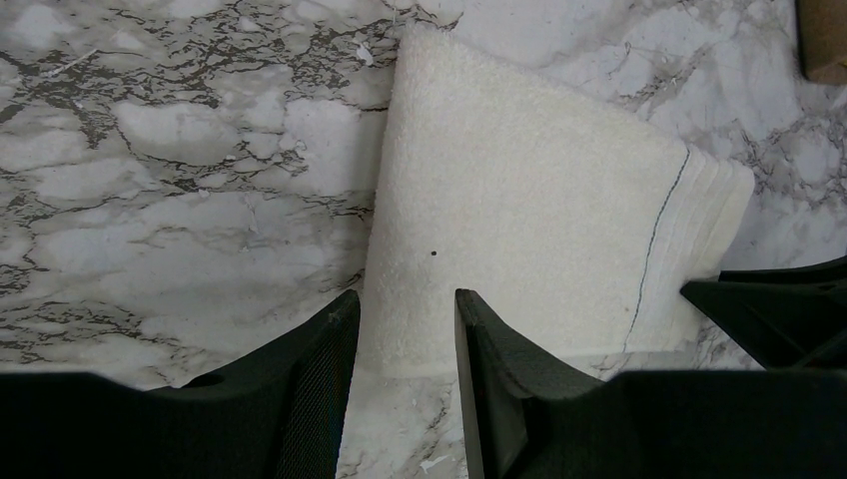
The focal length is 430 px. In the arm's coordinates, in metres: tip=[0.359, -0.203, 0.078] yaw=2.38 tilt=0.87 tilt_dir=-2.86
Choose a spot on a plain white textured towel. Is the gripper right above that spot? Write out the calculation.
Plain white textured towel: at (554, 209)
Spot straight below the gripper: (340, 266)
Gap right in the picture: about 0.128 m
Gap up in the picture: about 0.022 m
Picture right, in the arm's axes = (cos(yaw), sin(yaw)) = (cos(2.38), sin(2.38)) = (-0.724, 0.690)
Picture up, in the arm's axes = (-sin(yaw), cos(yaw)) = (-0.690, -0.724)
Move = gap right * picture right + gap up * picture up = 0.128 * (-0.724, 0.690) + 0.022 * (-0.690, -0.724) = (-0.108, 0.072) m
New position = tip + move = (0.359, -0.203) + (-0.108, 0.072) = (0.251, -0.131) m
Length of the move = sqrt((-0.108)^2 + 0.072^2) = 0.130 m
Lined up (within 0.02 m)? 0.130 >= 0.02, so no
